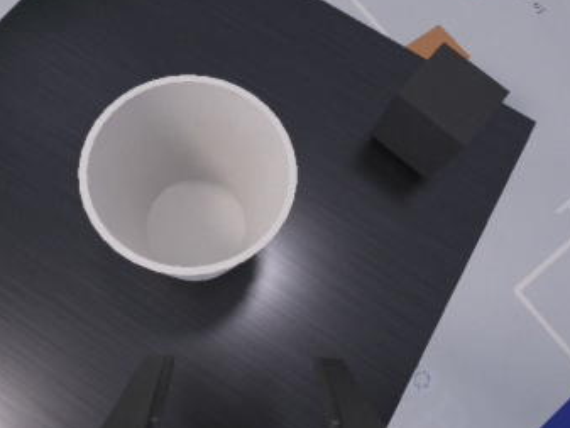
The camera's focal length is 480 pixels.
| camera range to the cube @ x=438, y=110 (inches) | 10 |
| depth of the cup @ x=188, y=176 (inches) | 11 |
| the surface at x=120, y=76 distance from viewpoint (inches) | 12 |
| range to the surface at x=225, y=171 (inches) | 10 |
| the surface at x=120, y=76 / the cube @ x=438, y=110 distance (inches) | 7 |
